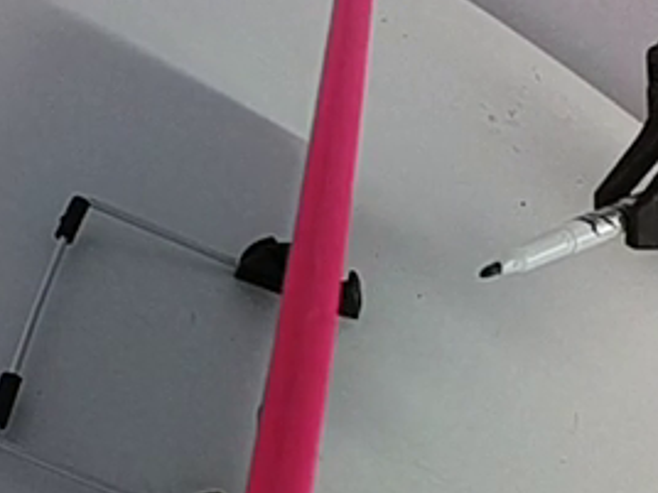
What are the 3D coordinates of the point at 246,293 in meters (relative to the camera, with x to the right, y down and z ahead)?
(-0.047, 0.027, 0.474)

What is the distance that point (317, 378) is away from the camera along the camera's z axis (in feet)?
0.257

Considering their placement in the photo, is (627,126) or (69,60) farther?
(627,126)

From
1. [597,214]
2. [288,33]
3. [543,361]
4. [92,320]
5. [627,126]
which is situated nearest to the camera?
[597,214]

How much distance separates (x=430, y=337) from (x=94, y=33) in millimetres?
312

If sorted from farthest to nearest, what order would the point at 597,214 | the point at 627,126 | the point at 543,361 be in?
the point at 627,126 > the point at 543,361 > the point at 597,214

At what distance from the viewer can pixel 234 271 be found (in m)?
0.479

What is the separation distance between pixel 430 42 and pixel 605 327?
289 mm

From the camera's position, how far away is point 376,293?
19.98 inches

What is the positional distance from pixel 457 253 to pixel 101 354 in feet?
0.830

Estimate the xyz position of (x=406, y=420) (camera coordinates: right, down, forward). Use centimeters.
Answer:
(4.4, 9.7, 45.9)

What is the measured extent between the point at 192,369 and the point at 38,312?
8.7cm

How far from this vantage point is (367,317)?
493 mm

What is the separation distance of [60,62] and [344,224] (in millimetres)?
492

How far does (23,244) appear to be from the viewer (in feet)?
1.430

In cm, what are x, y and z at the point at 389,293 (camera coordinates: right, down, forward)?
(3.7, 2.8, 51.2)

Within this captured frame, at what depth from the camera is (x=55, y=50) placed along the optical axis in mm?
539

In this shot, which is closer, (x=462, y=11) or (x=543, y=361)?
(x=543, y=361)

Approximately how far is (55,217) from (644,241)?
0.323 metres

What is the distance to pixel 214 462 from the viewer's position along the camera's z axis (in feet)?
1.318

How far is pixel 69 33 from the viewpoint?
0.556 m

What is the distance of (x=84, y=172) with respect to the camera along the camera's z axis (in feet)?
1.585

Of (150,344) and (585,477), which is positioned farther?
(585,477)
